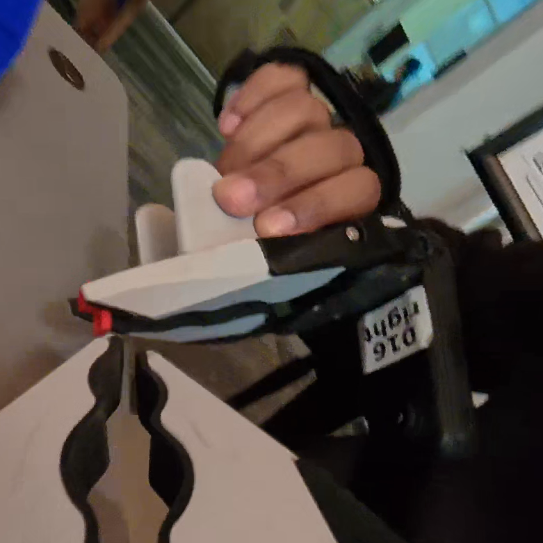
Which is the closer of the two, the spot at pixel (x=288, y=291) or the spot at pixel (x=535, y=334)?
the spot at pixel (x=288, y=291)
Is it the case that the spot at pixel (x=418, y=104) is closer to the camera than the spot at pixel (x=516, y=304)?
no
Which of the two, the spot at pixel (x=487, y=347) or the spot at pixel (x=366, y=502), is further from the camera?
the spot at pixel (x=487, y=347)
